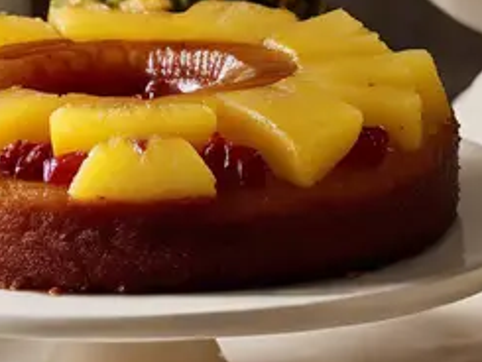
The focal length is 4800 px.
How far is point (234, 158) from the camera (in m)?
1.586
